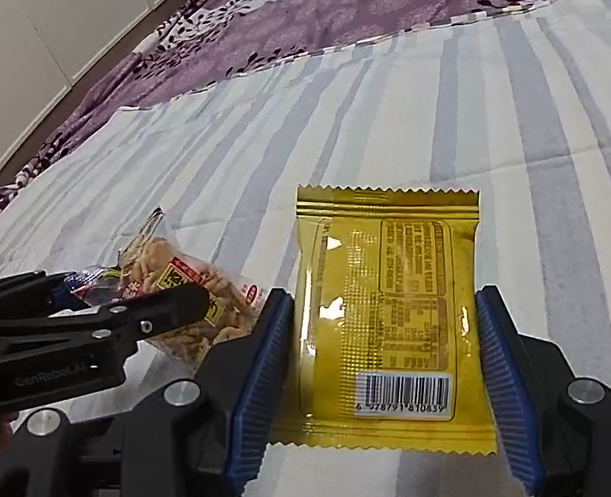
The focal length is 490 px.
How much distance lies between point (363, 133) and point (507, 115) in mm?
122

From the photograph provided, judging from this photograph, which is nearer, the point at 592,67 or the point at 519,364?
the point at 519,364

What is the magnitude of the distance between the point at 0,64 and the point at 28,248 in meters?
0.63

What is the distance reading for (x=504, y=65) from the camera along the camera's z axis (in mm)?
384

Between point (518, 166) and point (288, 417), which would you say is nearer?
point (288, 417)

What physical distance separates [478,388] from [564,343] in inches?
4.66

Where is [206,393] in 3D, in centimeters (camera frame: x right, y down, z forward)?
(-1.8, 2.6, 8.3)

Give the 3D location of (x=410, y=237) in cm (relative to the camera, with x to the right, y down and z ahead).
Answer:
(2.7, -0.3, 12.3)

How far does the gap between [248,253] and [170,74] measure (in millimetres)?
872

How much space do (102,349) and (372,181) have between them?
0.764ft

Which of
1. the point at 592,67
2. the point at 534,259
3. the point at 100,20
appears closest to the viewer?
the point at 534,259

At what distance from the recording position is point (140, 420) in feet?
0.24

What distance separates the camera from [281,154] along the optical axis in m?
0.43

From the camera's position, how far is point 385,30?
2.460ft

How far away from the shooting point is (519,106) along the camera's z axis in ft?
1.07

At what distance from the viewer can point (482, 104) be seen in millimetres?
352

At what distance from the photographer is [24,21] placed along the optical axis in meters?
0.95

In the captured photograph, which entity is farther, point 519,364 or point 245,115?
point 245,115

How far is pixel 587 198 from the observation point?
0.24 metres

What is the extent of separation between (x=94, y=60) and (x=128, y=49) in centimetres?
14.8

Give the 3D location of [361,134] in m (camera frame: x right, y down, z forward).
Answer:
(0.046, -0.095, 0.397)

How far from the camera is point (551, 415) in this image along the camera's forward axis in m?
0.07

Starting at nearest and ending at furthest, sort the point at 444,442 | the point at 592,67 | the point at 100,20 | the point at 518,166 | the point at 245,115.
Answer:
1. the point at 444,442
2. the point at 518,166
3. the point at 592,67
4. the point at 245,115
5. the point at 100,20
